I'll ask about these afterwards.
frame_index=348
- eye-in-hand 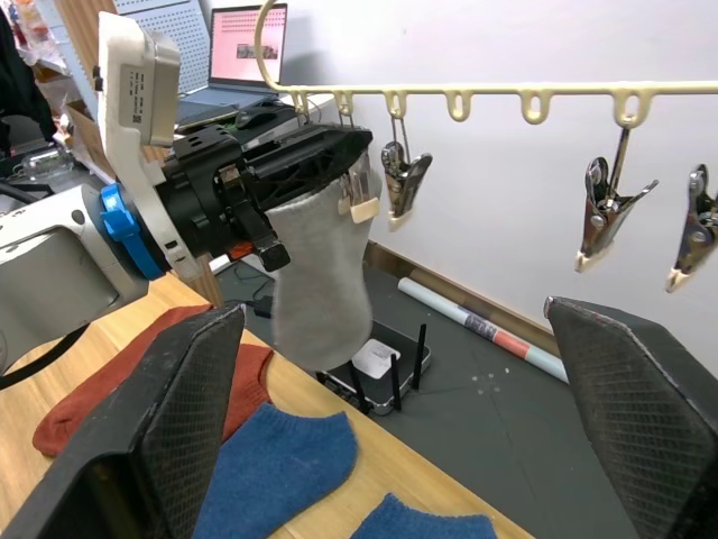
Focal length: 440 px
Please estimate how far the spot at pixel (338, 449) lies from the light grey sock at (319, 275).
14.7 cm
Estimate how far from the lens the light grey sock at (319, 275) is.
30.4 cm
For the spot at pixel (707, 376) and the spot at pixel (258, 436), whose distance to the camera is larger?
The spot at pixel (258, 436)
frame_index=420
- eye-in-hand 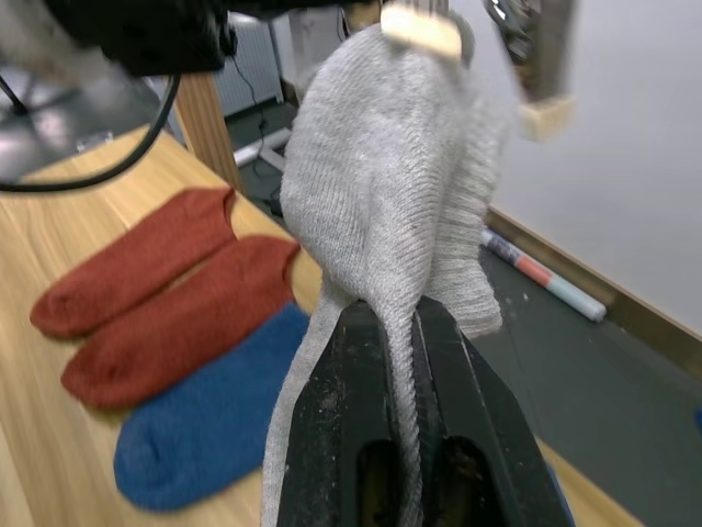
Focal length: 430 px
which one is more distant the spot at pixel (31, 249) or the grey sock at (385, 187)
The spot at pixel (31, 249)
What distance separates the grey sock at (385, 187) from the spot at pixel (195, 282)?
28.4 cm
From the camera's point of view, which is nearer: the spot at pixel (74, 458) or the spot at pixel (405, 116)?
The spot at pixel (405, 116)
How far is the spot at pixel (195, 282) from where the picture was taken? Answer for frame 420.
34.3 cm
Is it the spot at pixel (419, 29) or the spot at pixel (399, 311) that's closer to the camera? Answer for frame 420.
The spot at pixel (399, 311)
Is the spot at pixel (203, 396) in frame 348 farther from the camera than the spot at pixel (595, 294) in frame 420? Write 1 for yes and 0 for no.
0
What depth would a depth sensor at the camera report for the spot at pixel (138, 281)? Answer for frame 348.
21.6 cm
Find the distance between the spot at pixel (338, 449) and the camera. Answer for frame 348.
34.9 cm
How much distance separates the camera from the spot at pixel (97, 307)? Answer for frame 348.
21.0 cm
